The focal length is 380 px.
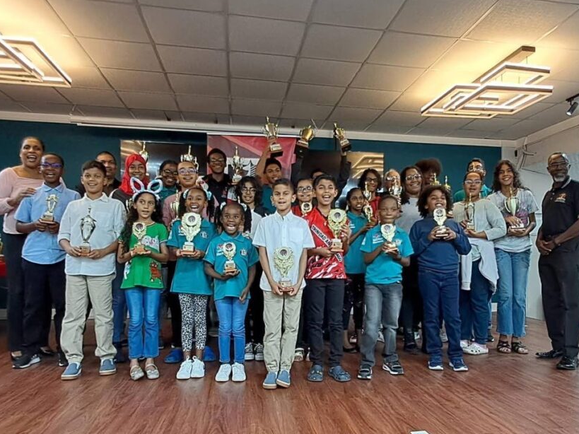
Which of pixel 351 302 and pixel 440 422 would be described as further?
pixel 351 302

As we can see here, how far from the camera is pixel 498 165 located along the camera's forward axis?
349 cm

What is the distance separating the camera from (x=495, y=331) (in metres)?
4.29

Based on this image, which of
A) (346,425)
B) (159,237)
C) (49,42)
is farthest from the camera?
(49,42)

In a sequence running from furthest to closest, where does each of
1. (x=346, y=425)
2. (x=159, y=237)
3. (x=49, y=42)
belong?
(x=49, y=42) → (x=159, y=237) → (x=346, y=425)

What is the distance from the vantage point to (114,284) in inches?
119

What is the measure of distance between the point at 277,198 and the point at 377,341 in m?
2.02

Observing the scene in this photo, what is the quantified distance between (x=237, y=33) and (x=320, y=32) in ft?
2.51

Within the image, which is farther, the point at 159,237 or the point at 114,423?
the point at 159,237

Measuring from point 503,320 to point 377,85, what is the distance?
2957mm

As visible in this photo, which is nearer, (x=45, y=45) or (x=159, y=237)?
(x=159, y=237)

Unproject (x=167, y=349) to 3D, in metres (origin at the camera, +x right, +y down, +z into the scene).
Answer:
(-1.08, 1.18, 3.39)

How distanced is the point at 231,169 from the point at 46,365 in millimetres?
2647

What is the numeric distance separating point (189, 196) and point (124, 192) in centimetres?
84

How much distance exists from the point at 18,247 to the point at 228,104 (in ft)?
10.6

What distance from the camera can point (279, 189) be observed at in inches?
102

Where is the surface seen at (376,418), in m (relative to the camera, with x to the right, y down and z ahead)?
(0.46, 1.07, 1.99)

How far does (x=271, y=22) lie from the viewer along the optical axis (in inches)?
132

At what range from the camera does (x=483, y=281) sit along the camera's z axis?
3.20 m

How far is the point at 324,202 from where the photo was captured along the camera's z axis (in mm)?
2706

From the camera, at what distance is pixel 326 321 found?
10.3 ft

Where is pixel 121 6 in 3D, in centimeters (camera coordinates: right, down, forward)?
(-137, -172, 317)

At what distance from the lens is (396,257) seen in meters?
2.67
